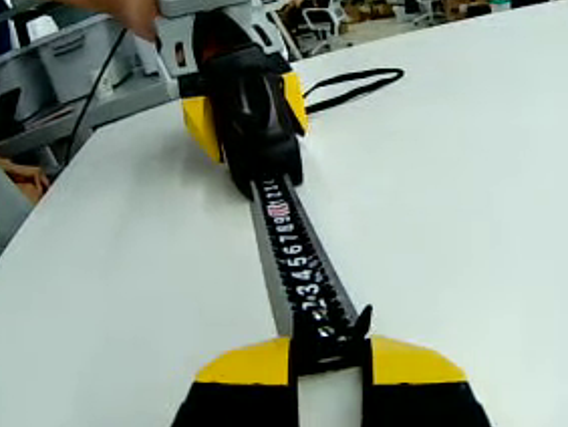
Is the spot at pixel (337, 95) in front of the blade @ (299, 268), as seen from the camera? No
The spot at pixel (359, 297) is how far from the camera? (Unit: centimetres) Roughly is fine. 16
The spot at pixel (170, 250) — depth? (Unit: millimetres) 227
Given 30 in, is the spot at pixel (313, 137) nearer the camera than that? Yes
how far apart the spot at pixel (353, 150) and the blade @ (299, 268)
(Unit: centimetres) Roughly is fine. 14
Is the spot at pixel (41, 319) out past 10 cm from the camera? Yes
